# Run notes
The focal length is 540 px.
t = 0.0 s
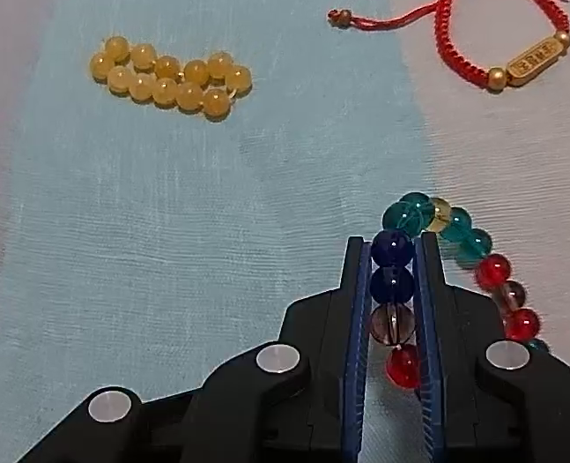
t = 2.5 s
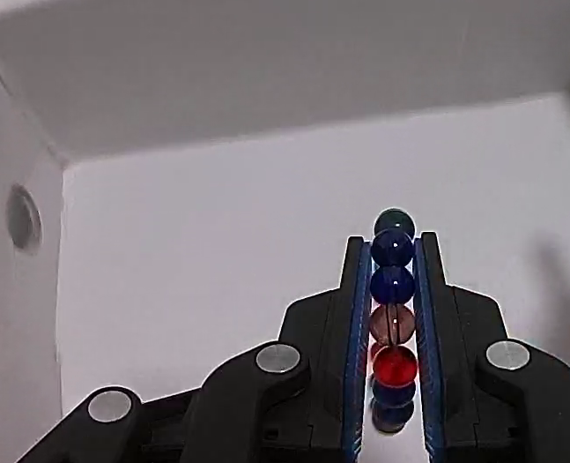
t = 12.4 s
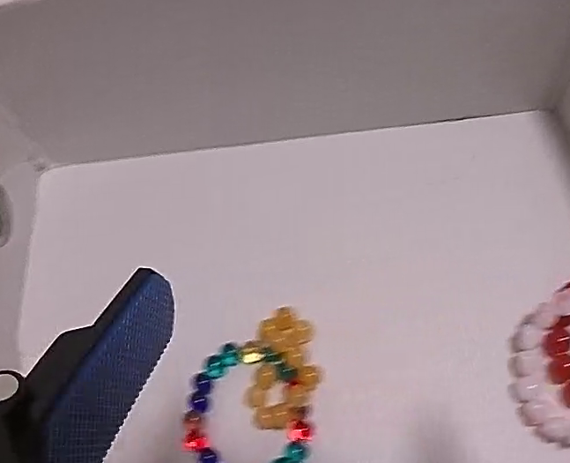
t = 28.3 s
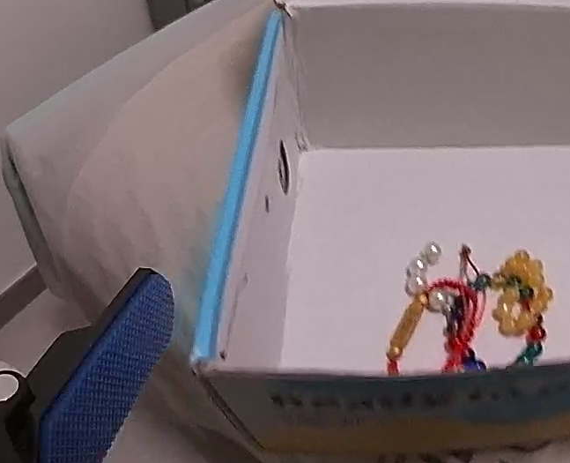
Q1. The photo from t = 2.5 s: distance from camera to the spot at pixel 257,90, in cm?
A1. 26.8 cm

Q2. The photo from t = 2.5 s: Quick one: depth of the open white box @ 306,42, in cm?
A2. 24.1 cm

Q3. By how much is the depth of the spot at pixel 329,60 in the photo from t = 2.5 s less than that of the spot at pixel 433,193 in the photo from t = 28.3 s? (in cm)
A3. 10.6 cm

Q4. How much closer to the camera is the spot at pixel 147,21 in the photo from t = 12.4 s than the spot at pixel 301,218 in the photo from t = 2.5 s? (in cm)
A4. 4.9 cm

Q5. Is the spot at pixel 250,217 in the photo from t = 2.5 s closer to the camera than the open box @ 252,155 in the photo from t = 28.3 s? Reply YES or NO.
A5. NO

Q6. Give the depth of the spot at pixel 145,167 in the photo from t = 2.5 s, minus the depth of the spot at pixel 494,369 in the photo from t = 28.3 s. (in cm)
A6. 13.6 cm

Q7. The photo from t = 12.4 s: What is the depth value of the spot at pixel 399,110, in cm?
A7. 29.2 cm

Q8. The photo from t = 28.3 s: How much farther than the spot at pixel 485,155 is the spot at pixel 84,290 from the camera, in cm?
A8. 9.5 cm

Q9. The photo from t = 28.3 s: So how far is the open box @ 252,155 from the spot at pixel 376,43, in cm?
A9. 13.7 cm

